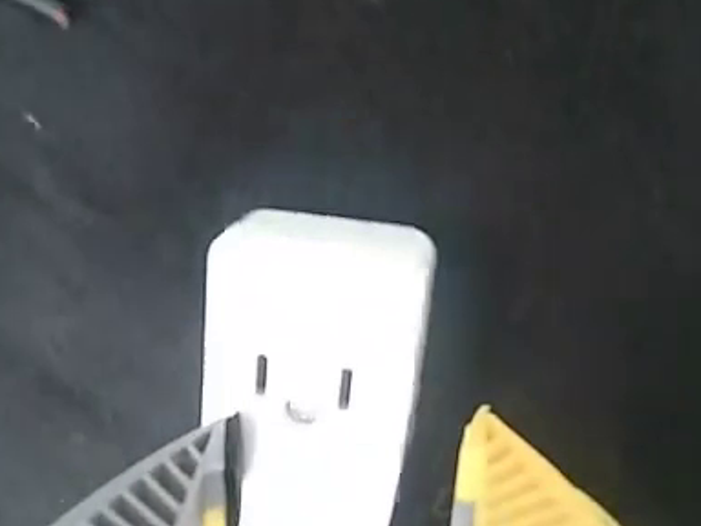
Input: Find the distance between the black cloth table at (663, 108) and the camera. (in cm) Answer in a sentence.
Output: Measured from the camera, the black cloth table at (663, 108) is 13.0 centimeters away.
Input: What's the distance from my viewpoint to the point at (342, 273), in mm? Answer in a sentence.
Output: Looking through the camera, the point at (342, 273) is about 112 millimeters away.
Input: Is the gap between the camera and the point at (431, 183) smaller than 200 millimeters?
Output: Yes.
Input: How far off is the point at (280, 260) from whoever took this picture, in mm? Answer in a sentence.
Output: From where the picture was taken, the point at (280, 260) is about 113 millimeters away.
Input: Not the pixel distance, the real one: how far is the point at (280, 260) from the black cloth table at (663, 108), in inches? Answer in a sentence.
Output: The straight-line distance between the point at (280, 260) and the black cloth table at (663, 108) is 2.4 inches.
